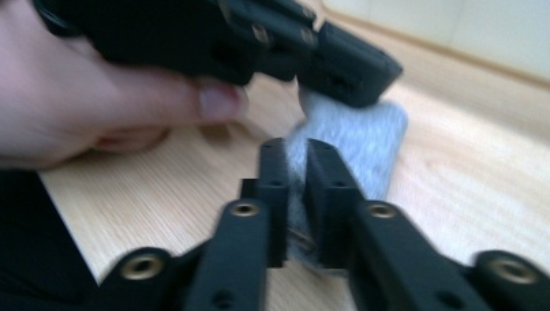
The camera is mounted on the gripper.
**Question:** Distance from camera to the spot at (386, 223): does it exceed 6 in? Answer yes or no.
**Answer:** No

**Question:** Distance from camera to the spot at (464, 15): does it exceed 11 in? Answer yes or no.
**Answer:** No

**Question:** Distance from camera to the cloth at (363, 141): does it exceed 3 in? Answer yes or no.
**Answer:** Yes

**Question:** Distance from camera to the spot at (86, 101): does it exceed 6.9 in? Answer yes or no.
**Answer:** No

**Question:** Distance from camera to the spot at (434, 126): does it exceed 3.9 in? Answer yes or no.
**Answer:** Yes

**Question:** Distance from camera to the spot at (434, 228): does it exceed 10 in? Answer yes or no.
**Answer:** No

